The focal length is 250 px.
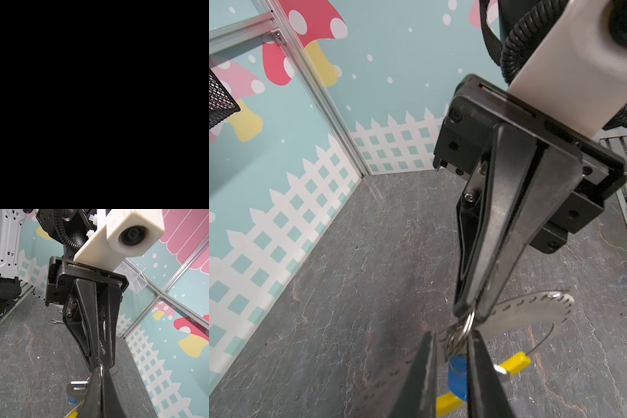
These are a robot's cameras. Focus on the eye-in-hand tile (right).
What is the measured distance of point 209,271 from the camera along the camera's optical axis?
0.540 m

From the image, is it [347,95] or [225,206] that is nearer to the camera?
[225,206]

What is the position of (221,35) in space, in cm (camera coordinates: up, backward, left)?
(31.9, -53.6, 38.0)

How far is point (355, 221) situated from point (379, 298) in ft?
0.859

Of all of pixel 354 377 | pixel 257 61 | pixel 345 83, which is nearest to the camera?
pixel 354 377

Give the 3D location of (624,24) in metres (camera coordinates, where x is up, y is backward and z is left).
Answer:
(0.057, -0.072, -0.068)

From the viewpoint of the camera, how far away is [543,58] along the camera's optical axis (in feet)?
0.325

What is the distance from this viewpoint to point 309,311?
54.2cm

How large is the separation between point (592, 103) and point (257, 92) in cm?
71.0

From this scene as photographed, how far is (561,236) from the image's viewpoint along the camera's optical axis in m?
0.146

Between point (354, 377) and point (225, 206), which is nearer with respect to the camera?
point (354, 377)

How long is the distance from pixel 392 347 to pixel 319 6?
69.6 centimetres

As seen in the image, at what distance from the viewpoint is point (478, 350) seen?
79 millimetres

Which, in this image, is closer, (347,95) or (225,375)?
(225,375)

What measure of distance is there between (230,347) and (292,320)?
0.140 metres

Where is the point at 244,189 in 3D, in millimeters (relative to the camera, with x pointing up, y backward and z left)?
(39, -594, 372)

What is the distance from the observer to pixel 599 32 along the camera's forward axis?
3.06 inches

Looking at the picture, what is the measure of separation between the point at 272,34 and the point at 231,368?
68.8 cm

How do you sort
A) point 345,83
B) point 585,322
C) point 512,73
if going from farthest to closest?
point 345,83, point 585,322, point 512,73

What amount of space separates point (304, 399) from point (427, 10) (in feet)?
2.326

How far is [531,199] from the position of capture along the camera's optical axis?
0.336ft

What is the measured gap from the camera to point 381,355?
1.364 feet

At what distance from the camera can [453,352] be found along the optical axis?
9.8 centimetres
